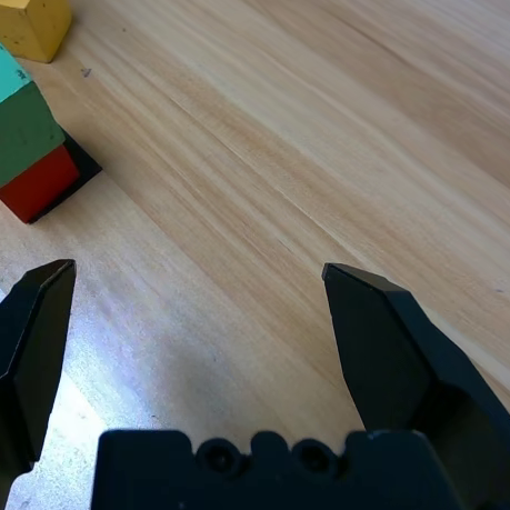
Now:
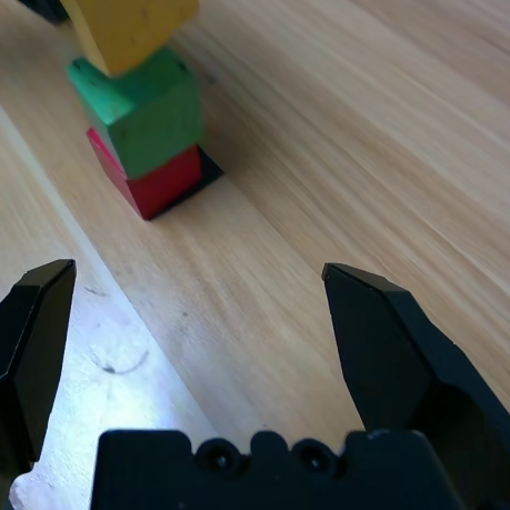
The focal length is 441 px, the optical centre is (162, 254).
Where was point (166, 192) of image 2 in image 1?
[41, 194]
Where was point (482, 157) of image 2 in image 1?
[338, 134]
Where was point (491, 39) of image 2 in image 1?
[343, 19]
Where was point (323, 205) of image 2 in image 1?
[197, 192]
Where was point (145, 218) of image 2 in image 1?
[25, 221]
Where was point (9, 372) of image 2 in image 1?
on the gripper
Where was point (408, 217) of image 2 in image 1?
[274, 197]
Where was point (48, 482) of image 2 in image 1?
out of view
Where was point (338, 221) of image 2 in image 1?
[211, 207]
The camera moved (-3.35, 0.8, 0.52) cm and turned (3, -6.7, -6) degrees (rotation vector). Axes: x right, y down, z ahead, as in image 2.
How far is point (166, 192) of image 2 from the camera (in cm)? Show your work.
Same point in image 1: (41, 194)
Lens distortion: small
Without the rotation = (41, 194) rotated by (-3, 6.7, 6) degrees = (101, 209)
Parallax in x = 101 - 166 = -65 px
Pixels from centre = 101 - 162 = -61 px
Depth = (focal length * move right - pixels from centre * move ahead) / parallax = (441 * (-3.35) - (-61) * 0.52) / (-65) = (-1477.35 - (-31.72)) / (-65) = -1445.63 / (-65) = 22.2 cm
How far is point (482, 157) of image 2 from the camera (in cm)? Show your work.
Same point in image 1: (338, 134)
Lens distortion: too large to triangulate
Depth ≈ 21.3 cm
